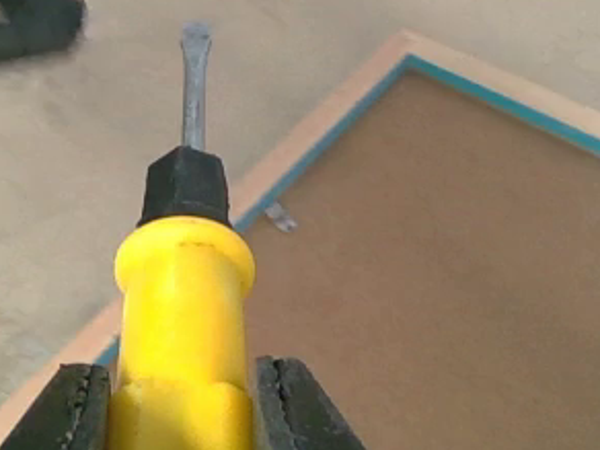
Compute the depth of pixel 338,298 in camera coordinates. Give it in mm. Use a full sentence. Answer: Measured from the camera, pixel 338,298 is 327 millimeters away.
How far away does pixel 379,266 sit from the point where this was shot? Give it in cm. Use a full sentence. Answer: The camera is separated from pixel 379,266 by 33.6 centimeters.
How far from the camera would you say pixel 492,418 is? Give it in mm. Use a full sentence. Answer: Relative to the camera, pixel 492,418 sits at a depth of 300 millimeters.
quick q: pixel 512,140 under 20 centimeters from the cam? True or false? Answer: False
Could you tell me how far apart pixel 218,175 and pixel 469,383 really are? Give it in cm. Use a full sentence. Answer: The distance from pixel 218,175 to pixel 469,383 is 21.1 centimeters.
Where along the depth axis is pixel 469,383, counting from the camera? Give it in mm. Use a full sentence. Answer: Pixel 469,383 sits 307 millimeters from the camera.
